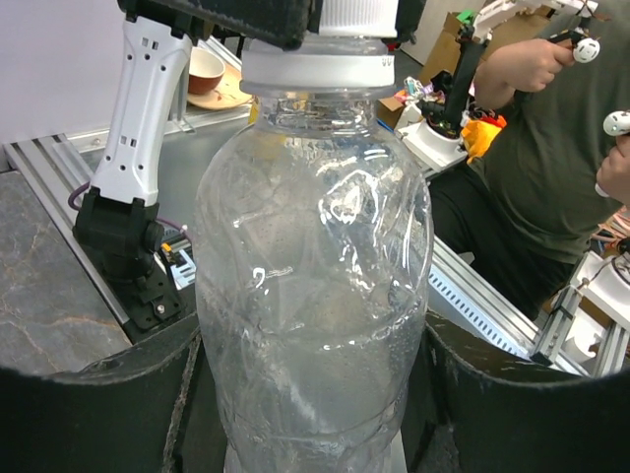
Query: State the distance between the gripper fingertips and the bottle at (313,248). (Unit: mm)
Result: Roughly 64 millimeters.
